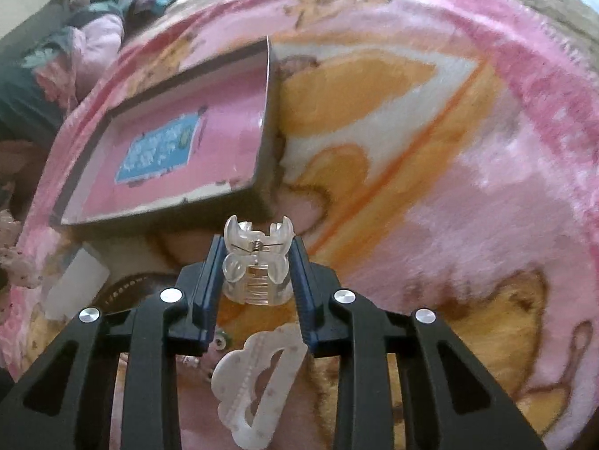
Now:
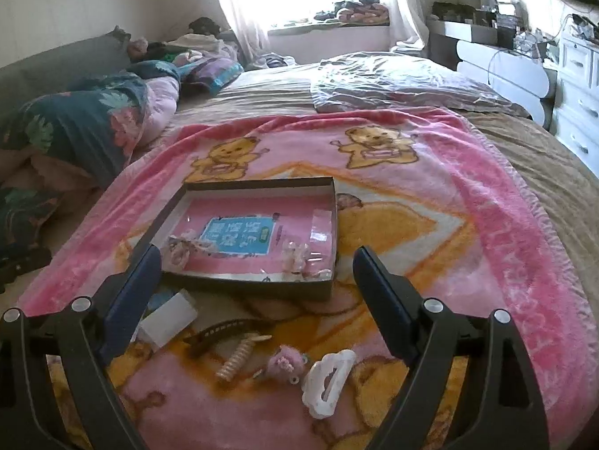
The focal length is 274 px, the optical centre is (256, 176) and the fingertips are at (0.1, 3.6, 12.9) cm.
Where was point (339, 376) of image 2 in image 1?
[274, 377]
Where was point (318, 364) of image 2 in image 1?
[235, 354]
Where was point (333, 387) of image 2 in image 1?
[264, 400]
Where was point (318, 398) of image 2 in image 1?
[240, 417]
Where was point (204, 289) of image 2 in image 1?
[115, 234]
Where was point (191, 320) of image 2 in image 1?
[103, 280]
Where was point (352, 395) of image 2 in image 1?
[314, 401]
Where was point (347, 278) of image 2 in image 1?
[300, 176]
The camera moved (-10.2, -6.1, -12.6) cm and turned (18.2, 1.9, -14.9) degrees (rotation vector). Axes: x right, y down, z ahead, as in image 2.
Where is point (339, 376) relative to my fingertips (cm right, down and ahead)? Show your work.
Same point in image 1: (274, 377)
Lens distortion: too large to triangulate
Depth by eye ≈ 19.8 cm
Right of the camera ≈ 7.8 cm
Down from the camera ≈ 18.8 cm
From the fingertips = (right, down, depth) − fingertips = (7.8, 18.8, 19.8) − (0.1, 3.6, 12.9) = (7.7, 15.2, 6.9) cm
If I closed now, would that point be between the fingertips? no
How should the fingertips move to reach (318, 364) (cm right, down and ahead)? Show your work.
Same point in image 1: (235, 354)
Lens distortion: too large to triangulate
Depth by eye ≈ 21.2 cm
Right of the camera ≈ 5.9 cm
Down from the camera ≈ 18.0 cm
From the fingertips = (right, down, depth) − fingertips = (5.9, 18.0, 21.2) − (0.1, 3.6, 12.9) = (5.8, 14.4, 8.3) cm
If I closed now, would that point be between the fingertips? no
